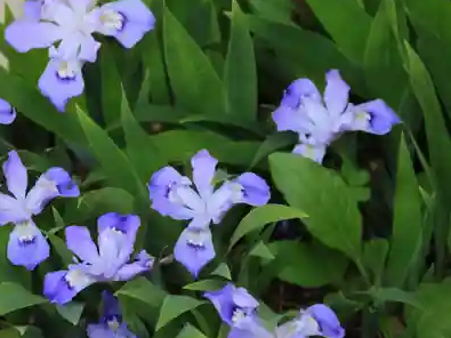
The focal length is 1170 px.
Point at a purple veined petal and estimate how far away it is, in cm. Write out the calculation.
Pixel: (372, 118)
Endpoints: (344, 125), (399, 118)
Span in the image = √((399 - 344)² + (125 - 118)²) = 55 px
Physical span ≈ 2.4 cm
Depth = focal length × physical span / span in the image = 1170 × 2.4 / 55 = 51.1 cm
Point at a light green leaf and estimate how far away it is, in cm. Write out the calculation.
Pixel: (241, 70)
Endpoints: (235, 1), (244, 121)
Span in the image = √((244 - 235)² + (121 - 1)²) = 120 px
Physical span ≈ 5.5 cm
Depth = focal length × physical span / span in the image = 1170 × 5.5 / 120 = 53.6 cm
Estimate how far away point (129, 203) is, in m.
0.511
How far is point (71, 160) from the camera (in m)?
0.565
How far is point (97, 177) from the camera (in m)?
0.531
